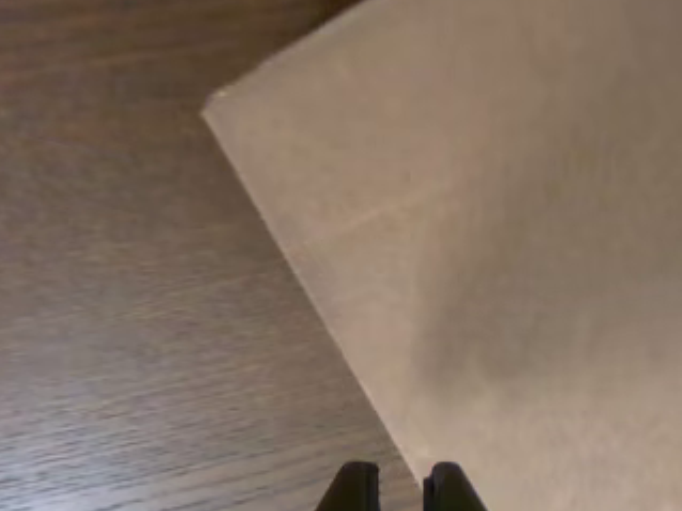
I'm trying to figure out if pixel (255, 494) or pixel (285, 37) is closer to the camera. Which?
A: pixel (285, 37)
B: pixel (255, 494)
A

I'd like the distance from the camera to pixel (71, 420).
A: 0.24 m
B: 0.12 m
A

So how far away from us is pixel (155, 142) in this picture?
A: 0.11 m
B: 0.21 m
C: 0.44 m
B

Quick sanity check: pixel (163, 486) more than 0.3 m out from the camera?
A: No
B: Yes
A

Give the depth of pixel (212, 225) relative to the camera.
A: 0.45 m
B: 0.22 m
B

